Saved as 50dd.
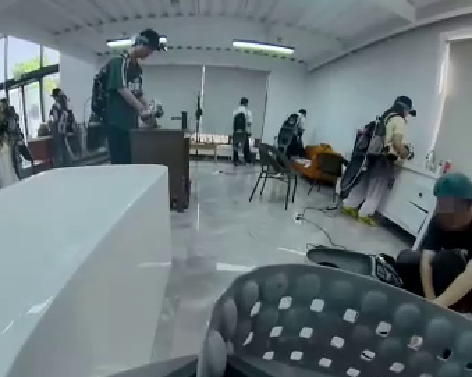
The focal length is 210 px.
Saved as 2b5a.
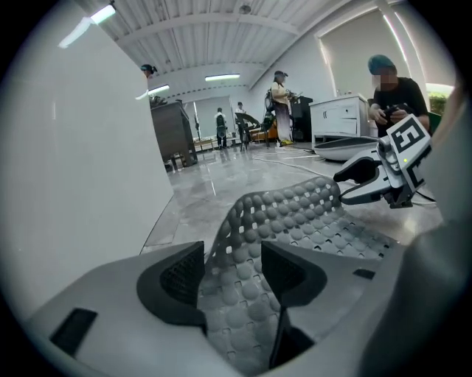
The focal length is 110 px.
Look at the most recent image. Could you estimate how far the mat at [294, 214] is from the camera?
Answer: approx. 0.7 feet
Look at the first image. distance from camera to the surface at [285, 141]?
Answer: approx. 14.9 feet
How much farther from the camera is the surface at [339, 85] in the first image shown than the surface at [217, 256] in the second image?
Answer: 12.9 feet
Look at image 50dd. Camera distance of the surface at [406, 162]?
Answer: approx. 6.7 feet
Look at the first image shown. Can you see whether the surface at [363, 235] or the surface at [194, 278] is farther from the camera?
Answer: the surface at [363, 235]
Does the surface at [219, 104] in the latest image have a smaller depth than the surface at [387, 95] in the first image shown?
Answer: no
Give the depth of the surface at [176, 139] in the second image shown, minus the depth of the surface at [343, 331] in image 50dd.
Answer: 3.2 feet
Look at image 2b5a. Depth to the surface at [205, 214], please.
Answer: approx. 1.0 feet
